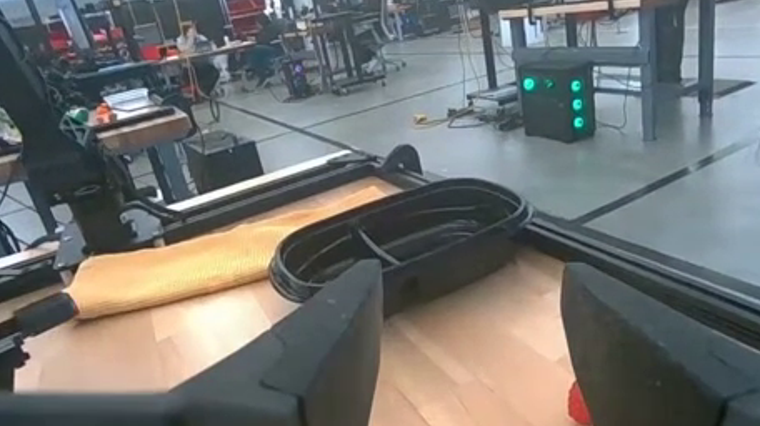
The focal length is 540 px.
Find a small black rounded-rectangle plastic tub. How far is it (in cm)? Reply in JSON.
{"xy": [437, 230], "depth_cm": 55.3}
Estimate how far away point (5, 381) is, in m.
0.370
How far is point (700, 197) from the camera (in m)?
2.374
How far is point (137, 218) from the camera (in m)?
0.717
